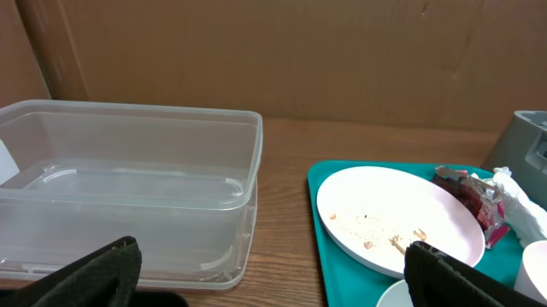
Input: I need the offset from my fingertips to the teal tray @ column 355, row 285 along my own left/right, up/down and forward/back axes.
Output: 8.0 centimeters right; 16.0 centimeters down; 11.4 centimeters forward
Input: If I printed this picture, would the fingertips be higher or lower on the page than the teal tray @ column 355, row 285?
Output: Higher
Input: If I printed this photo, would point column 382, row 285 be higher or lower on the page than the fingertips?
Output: Lower
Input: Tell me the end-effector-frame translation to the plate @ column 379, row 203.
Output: 13.9 centimeters right; 14.7 centimeters down; 23.1 centimeters forward
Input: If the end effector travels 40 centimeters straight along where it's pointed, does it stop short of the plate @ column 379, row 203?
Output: No
